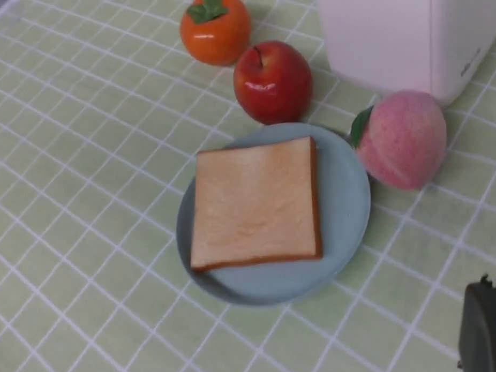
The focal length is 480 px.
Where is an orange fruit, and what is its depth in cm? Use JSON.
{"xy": [216, 19], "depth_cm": 54.5}
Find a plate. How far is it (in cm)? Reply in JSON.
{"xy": [266, 284], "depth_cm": 42.3}
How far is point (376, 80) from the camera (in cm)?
44.4
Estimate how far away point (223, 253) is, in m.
0.414
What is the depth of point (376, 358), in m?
0.372
